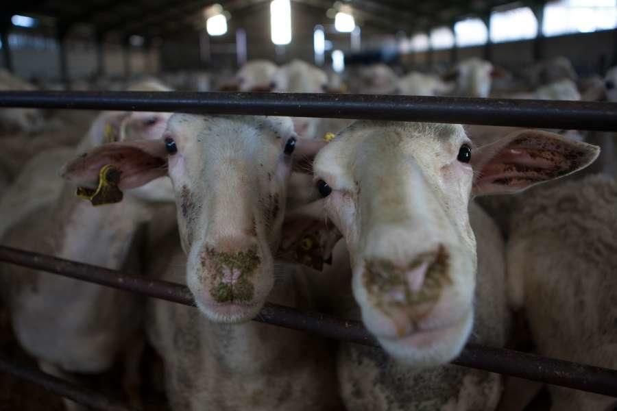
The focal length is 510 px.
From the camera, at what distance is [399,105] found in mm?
1231

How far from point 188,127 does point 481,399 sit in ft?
4.76

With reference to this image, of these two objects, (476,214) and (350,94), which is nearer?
(350,94)

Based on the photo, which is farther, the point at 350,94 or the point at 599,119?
the point at 350,94

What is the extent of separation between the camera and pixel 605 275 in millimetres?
1931

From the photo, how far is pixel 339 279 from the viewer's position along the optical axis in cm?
226

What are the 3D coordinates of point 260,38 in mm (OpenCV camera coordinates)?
(-2855, -10042, 30297)

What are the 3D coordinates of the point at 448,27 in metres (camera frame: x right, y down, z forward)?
(7.13, -9.13, 25.86)

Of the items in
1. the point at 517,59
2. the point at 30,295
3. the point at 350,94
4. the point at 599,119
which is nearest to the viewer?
the point at 599,119

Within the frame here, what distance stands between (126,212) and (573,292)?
2.14 m

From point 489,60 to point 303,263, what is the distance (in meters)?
19.0

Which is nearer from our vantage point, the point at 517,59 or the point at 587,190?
the point at 587,190

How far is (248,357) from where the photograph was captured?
182 cm

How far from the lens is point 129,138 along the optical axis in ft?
8.60

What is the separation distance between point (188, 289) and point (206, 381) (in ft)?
1.96

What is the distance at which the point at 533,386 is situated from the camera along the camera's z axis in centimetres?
219

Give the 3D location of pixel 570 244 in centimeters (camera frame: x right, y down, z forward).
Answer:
(113, 17, 217)

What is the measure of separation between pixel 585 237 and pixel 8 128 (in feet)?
25.5

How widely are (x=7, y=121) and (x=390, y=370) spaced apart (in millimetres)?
7638

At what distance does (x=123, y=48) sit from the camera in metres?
27.2

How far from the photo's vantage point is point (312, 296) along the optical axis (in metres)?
2.36

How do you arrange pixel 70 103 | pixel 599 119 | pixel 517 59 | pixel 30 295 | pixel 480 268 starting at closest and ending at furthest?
1. pixel 599 119
2. pixel 70 103
3. pixel 480 268
4. pixel 30 295
5. pixel 517 59

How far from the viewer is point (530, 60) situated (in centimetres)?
1869
